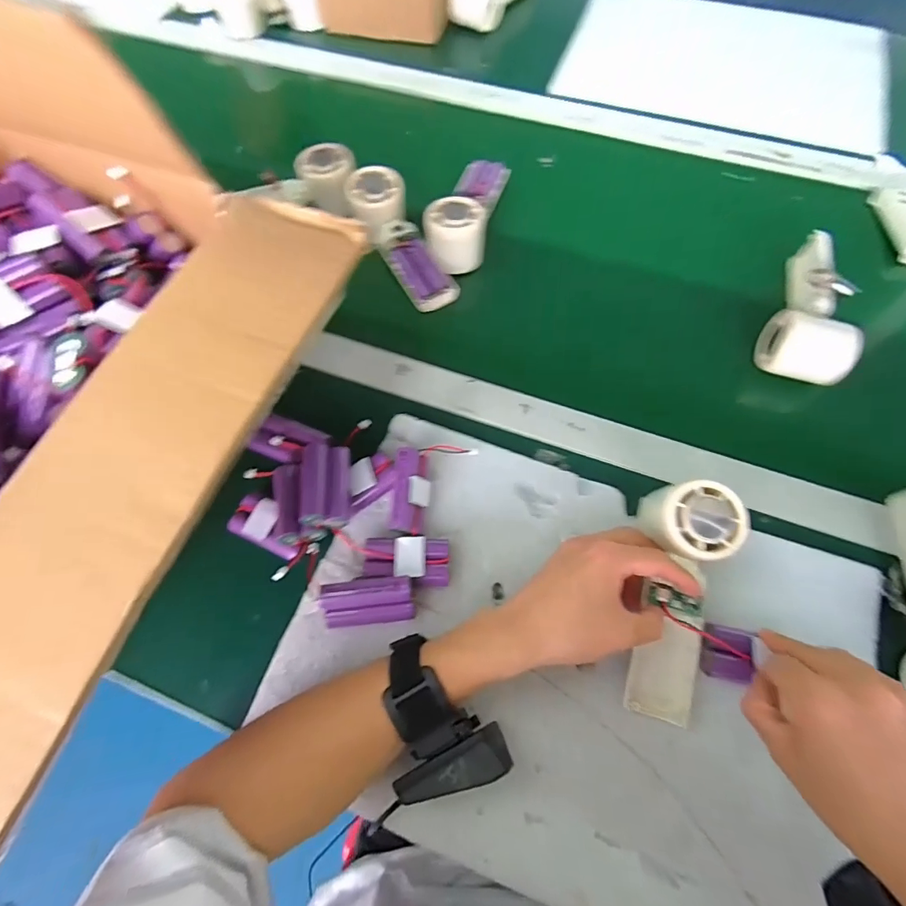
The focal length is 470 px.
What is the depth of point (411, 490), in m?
0.360
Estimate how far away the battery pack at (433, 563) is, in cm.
36.0
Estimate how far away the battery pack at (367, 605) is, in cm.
34.6
